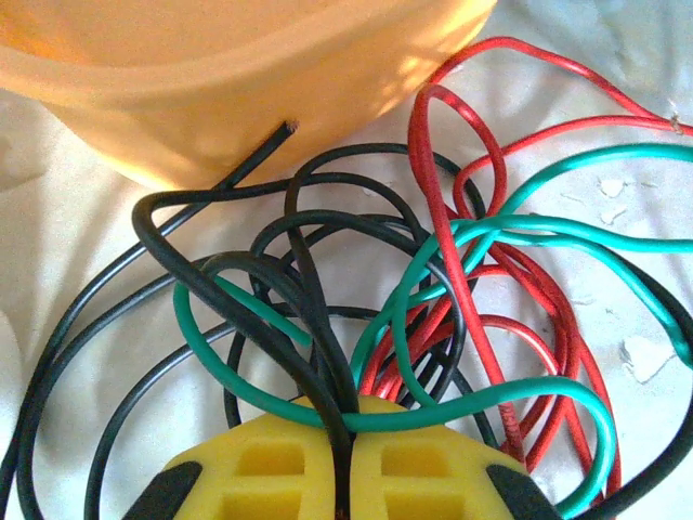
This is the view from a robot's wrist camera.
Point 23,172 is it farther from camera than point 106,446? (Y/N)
Y

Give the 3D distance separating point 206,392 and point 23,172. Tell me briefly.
About 3.6 inches.

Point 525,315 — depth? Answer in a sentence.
It's roughly 5.1 inches from the lens.

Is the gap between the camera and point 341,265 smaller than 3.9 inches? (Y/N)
N

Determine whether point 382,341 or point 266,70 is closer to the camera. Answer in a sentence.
Point 266,70 is the nearer one.

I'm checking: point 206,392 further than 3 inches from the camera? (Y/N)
Y

